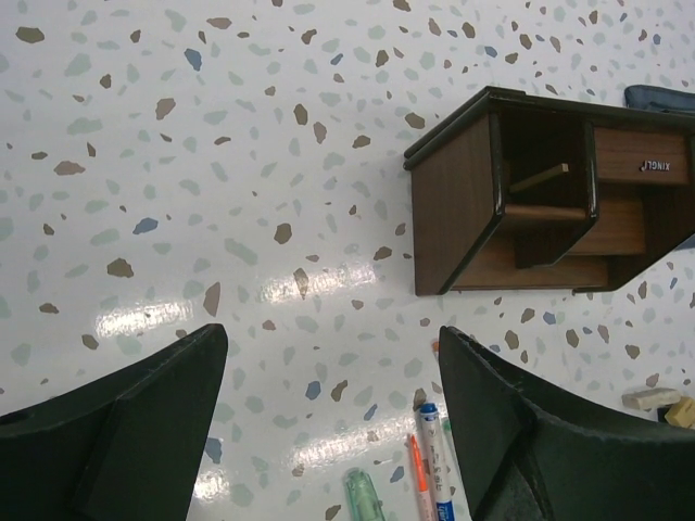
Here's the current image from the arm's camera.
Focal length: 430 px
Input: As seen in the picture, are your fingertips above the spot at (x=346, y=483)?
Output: yes
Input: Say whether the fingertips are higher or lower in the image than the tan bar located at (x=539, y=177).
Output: lower
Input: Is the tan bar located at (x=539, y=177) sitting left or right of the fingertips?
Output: right
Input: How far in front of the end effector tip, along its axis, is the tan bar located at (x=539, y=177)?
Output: about 19.1 centimeters
